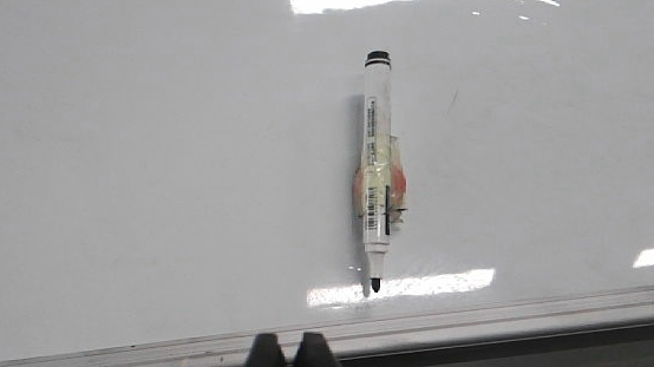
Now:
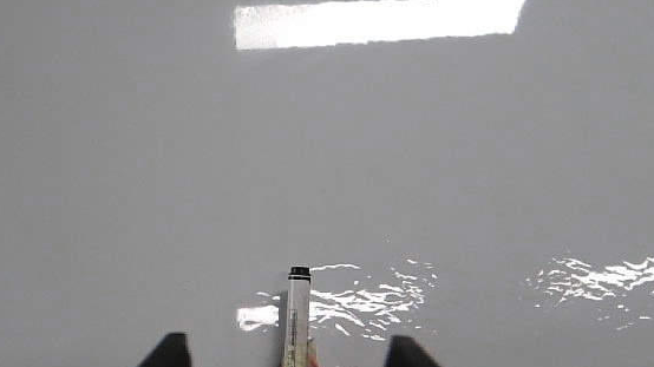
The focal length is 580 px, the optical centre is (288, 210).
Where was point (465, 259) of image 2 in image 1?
[579, 48]
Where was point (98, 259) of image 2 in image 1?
[148, 60]
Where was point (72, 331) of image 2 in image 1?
[123, 136]
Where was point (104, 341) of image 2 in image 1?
[158, 147]
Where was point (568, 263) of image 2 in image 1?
out of view
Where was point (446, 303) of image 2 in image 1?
[557, 100]
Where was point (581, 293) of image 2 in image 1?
out of view
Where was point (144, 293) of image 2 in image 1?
[200, 96]
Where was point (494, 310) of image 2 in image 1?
[618, 107]
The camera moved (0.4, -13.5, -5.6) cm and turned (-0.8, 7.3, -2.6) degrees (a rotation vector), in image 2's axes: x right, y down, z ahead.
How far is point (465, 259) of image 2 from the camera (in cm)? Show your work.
In image 1: (579, 48)
Lens distortion: small
Without the rotation = (579, 48) rotated by (0.8, -7.3, 2.6) degrees = (499, 59)
Disparity in y = 59 - 259 = -200 px
Pixels from centre = 59 - 210 = -151 px
Depth = (focal length * move down - pixels from centre * move ahead) / disparity = (580 * (-13.5) - (-151) * (-5.6)) / (-200) = (-7830 - 845.6) / (-200) = -8675.6 / (-200) = 43.4 cm
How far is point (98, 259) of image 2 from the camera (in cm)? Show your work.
In image 1: (148, 60)
Lens distortion: small
Without the rotation = (148, 60) rotated by (0.8, -7.3, 2.6) degrees = (74, 37)
Disparity in y = 37 - 259 = -222 px
Pixels from centre = 37 - 210 = -173 px
Depth = (focal length * move down - pixels from centre * move ahead) / disparity = (580 * (-13.5) - (-173) * (-5.6)) / (-222) = (-7830 - 968.8) / (-222) = -8798.8 / (-222) = 39.6 cm
